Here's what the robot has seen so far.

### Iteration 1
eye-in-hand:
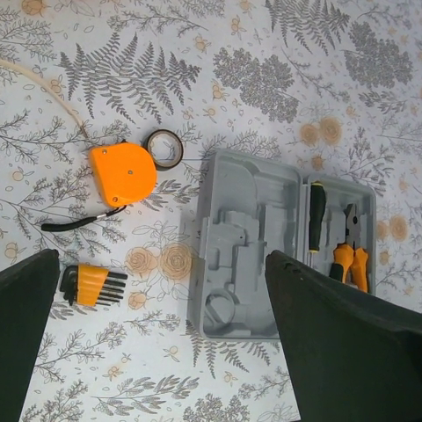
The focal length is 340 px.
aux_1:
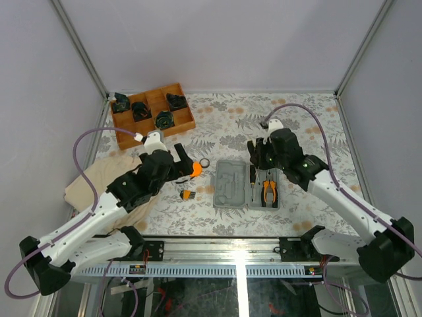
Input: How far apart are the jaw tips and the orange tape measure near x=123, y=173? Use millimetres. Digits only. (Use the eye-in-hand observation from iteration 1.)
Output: 189

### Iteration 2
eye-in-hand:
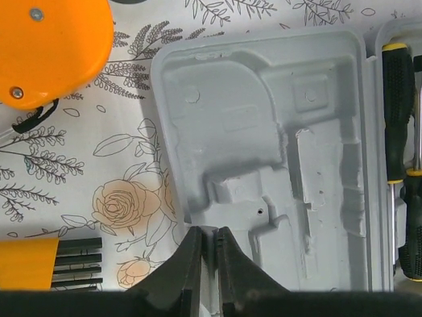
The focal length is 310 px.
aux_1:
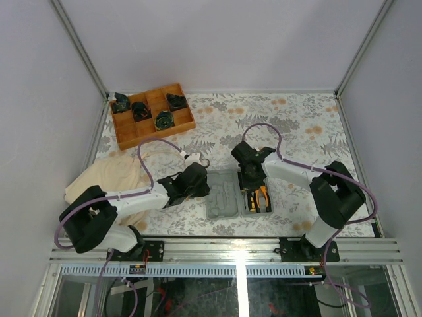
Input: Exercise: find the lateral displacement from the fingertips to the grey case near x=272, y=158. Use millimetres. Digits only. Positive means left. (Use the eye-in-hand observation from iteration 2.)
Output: -37
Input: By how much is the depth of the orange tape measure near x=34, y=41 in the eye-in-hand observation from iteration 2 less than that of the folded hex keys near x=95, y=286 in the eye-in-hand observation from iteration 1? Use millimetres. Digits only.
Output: 200
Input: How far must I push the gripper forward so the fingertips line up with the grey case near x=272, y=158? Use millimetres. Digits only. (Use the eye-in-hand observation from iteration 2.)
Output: 55
